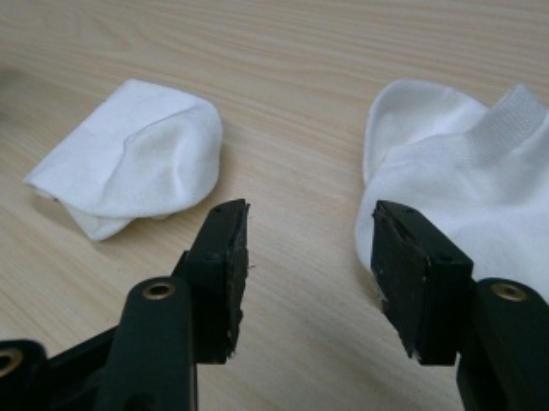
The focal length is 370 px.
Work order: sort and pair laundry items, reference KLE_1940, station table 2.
[request] Tell me the distance from the viewpoint to pixel x=218, y=271.
[reply] 7.1 centimetres
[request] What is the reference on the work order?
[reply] KLE_1940
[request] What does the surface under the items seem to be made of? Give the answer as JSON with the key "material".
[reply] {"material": "wood or wood-look laminate"}
[request] How far off is pixel x=26, y=72 from whoever took this picture?
[reply] 26.7 centimetres
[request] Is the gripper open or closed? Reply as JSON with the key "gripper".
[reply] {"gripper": "open"}
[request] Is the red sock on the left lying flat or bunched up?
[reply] The sock on the left is white, not red, and it is folded or bunched up.
[request] Let me know the depth of the sock seen at x=506, y=180.
[reply] 14.0 centimetres
[request] Say whether pixel x=206, y=139 sits closer to the lens than pixel x=271, y=76 does. Yes or no?
[reply] yes
